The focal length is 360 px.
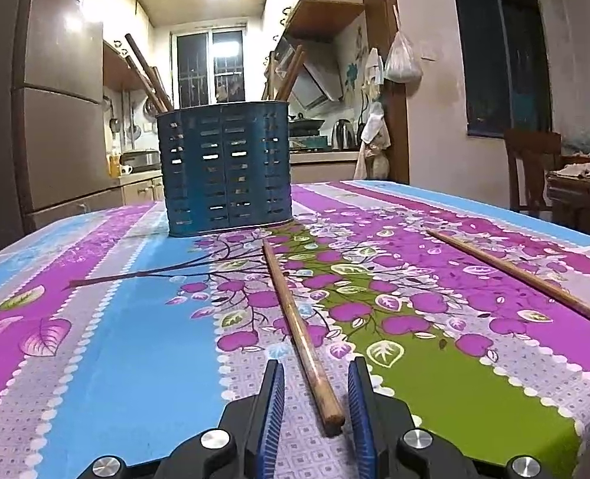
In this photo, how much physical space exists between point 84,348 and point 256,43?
3.88m

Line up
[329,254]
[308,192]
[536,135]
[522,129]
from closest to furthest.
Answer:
1. [329,254]
2. [308,192]
3. [536,135]
4. [522,129]

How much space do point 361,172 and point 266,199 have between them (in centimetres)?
140.8

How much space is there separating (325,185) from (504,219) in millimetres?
451

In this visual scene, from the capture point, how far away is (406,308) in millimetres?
185

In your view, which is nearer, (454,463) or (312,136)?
(454,463)

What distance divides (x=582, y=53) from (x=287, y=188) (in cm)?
249.6

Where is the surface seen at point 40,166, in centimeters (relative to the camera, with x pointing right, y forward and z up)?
(-70.0, 81.1, 21.7)

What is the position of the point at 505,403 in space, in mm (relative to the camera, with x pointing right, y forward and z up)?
(74, 103, -56)

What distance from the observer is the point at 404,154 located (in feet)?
5.28

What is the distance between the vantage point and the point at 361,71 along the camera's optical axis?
1.95 meters

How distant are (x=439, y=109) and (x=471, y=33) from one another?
57.7cm

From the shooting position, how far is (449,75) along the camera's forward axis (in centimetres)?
156.1

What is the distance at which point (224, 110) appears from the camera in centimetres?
36.4

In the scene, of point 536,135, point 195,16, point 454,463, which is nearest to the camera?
point 454,463

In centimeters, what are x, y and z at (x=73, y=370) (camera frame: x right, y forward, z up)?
(-10.6, 14.1, -5.9)

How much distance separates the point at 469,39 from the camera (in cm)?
159.8

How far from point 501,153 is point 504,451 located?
201.9cm

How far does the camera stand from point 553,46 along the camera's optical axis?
5.557 ft

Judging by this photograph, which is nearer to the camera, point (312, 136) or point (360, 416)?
point (360, 416)

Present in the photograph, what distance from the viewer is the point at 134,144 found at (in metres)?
3.32

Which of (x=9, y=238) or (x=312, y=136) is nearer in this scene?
(x=9, y=238)

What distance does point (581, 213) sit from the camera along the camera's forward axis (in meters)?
0.87
